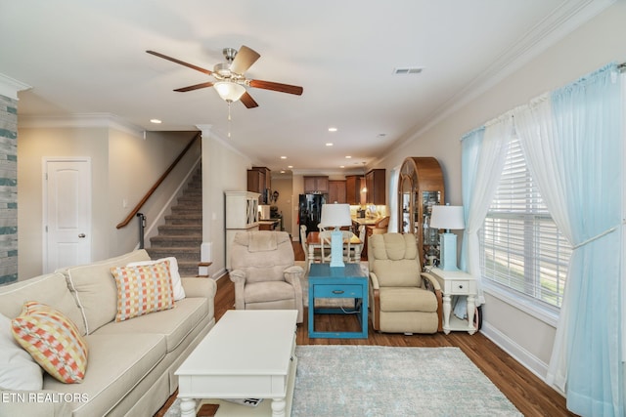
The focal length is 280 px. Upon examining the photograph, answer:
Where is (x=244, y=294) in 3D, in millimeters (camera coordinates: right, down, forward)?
(-767, 958, 3139)

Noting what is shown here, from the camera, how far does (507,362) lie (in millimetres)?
2475

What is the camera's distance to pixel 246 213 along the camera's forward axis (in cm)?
600

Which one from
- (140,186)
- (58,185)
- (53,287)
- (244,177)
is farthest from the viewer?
(244,177)

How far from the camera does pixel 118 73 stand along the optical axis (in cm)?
282

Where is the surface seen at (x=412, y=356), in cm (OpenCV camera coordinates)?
(90, 135, 256)

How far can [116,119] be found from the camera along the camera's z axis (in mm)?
4414

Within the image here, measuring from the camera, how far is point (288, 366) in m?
1.63

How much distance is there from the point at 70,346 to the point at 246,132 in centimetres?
427

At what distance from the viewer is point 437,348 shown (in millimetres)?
2732

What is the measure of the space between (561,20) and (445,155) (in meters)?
2.05

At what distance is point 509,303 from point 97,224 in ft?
18.0

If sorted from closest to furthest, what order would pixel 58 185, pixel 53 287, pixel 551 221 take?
pixel 53 287, pixel 551 221, pixel 58 185

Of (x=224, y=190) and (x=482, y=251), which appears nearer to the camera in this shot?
(x=482, y=251)

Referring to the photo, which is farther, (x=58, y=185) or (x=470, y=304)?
(x=58, y=185)

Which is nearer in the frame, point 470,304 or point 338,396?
point 338,396

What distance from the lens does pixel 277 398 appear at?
5.20ft

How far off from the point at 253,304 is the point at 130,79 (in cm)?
273

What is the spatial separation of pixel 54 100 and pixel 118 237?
2.15 metres

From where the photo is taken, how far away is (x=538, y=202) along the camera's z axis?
238 cm

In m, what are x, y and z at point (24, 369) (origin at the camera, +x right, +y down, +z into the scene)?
(-1.31, 0.73, 1.28)

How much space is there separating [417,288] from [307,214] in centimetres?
672

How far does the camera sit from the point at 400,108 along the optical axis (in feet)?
12.7
